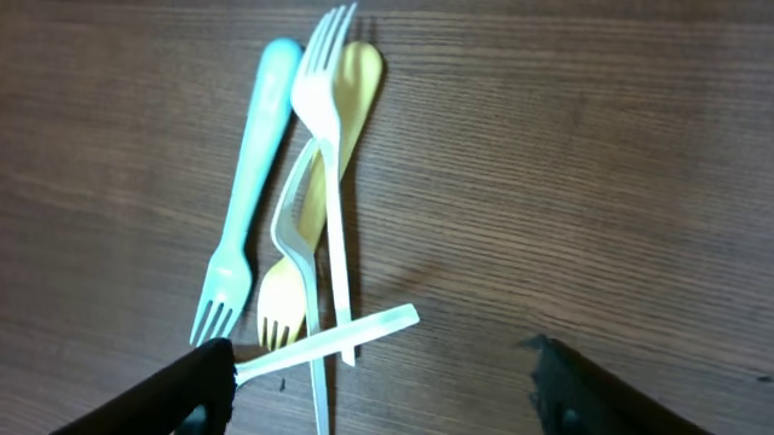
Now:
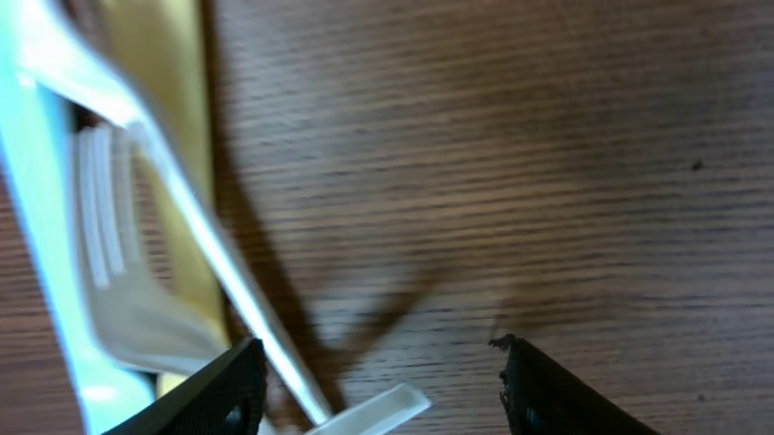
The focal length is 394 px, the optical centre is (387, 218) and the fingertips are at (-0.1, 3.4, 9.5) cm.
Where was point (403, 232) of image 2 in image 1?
[429, 236]
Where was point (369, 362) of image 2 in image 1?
[384, 305]
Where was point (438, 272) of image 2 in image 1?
[440, 264]
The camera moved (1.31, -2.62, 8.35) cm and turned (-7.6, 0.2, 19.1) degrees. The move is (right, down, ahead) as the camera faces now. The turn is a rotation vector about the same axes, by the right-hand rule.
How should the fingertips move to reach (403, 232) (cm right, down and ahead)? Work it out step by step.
In image 1: (429, 236)
Lens distortion: small
Corrected for the turn = (429, 236) rotated by (7.6, -0.2, -19.1) degrees = (423, 170)
Parallax in y = 170 - 232 = -62 px
Pixels from centre = 170 - 218 = -48 px
Depth = (focal length * move down - pixels from centre * move ahead) / parallax = (394 * (-2.62) - (-48) * 8.35) / (-62) = (-1032.28 - (-400.8)) / (-62) = -631.48 / (-62) = 10.2 cm
Right of the camera = (x - centre x) * depth / focal length = (403 - 387) * 10.2 / 394 = 0.4 cm
Down from the camera = (y - centre y) * depth / focal length = (232 - 218) * 10.2 / 394 = 0.4 cm
From the fingertips = (right, down, depth) - fingertips = (0.4, 0.4, 10.2) - (-0.1, 3.4, 9.5) = (0.5, -3.0, 0.7) cm
Between the fingers? no
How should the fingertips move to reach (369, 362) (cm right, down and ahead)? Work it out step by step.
In image 1: (384, 305)
Lens distortion: small
Corrected for the turn = (384, 305) rotated by (7.6, -0.2, -19.1) degrees = (402, 249)
Parallax in y = 249 - 362 = -113 px
Pixels from centre = 249 - 218 = 31 px
Depth = (focal length * move down - pixels from centre * move ahead) / parallax = (394 * (-2.62) - 31 * 8.35) / (-113) = (-1032.28 - 258.85) / (-113) = -1291.13 / (-113) = 11.4 cm
Right of the camera = (x - centre x) * depth / focal length = (369 - 387) * 11.4 / 394 = -0.5 cm
Down from the camera = (y - centre y) * depth / focal length = (362 - 218) * 11.4 / 394 = 4.2 cm
From the fingertips = (right, down, depth) - fingertips = (-0.5, 4.2, 11.4) - (-0.1, 3.4, 9.5) = (-0.4, 0.8, 1.9) cm
Between the fingers? maybe
